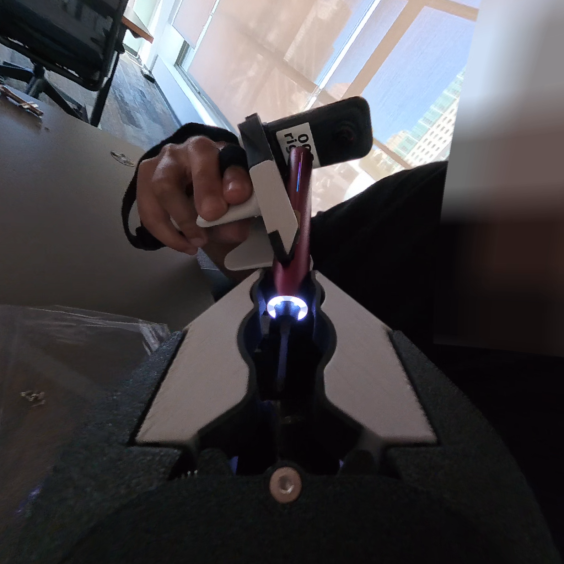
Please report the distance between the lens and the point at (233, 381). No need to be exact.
Around 8 centimetres.
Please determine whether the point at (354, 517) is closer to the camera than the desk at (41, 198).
Yes.
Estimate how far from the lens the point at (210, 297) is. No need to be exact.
Around 35 centimetres.
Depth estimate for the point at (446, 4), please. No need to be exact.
Around 188 centimetres.
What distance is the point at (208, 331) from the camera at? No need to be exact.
Around 9 centimetres.
